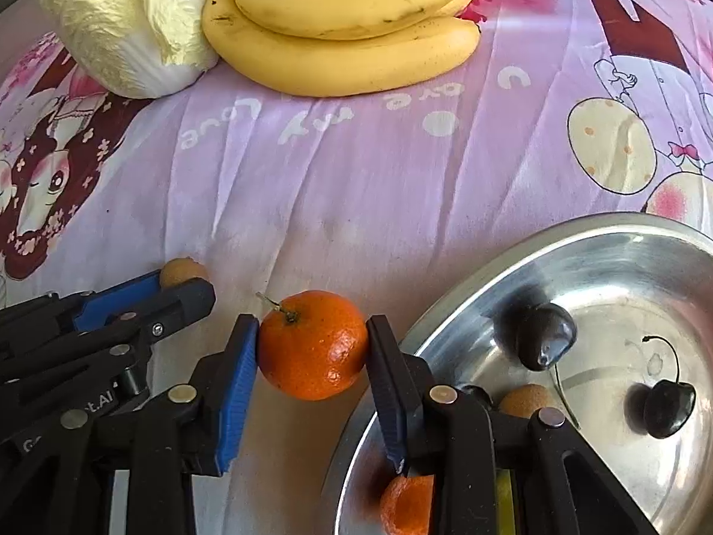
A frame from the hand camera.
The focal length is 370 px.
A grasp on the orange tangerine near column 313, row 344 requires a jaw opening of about 0.03 m.
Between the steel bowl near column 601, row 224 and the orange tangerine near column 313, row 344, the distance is 0.12 m.
